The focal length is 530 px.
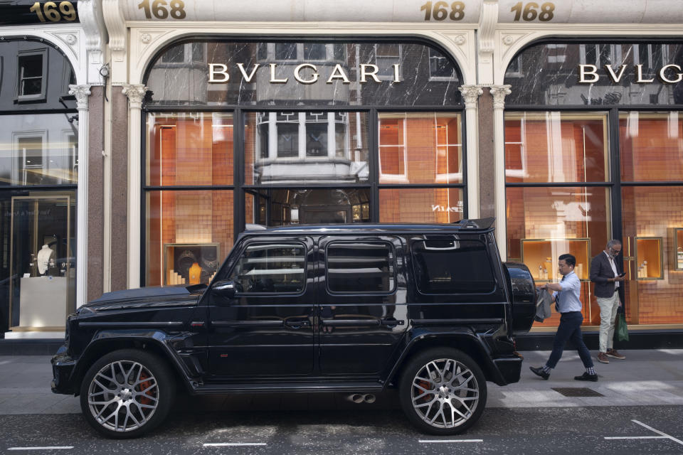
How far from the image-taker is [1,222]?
9.40 metres

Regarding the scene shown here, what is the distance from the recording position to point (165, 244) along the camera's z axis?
953 centimetres

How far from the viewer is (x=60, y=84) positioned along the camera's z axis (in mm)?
9352

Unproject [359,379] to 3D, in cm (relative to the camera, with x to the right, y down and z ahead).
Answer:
(17, 145, 504)

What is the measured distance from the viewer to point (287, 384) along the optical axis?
16.4 feet

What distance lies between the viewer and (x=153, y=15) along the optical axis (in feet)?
30.6

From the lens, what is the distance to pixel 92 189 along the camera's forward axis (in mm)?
9094

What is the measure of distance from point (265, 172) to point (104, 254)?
3099mm

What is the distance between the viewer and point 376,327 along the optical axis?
5.02 meters

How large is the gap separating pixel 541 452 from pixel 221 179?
694 cm

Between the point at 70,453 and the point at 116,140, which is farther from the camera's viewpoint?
the point at 116,140

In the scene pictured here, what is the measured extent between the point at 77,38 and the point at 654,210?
35.5 feet

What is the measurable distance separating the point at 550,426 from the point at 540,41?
7.17 meters

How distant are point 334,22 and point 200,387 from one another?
6993 millimetres

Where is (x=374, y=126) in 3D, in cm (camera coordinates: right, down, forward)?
(60, -183, 959)

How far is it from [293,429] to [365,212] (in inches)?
197

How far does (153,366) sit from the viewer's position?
16.1ft

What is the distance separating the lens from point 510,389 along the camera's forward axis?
21.8 ft

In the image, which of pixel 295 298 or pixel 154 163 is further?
pixel 154 163

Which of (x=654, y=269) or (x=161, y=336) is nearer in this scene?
(x=161, y=336)

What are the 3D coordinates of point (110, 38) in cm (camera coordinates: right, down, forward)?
(-401, -328, 923)
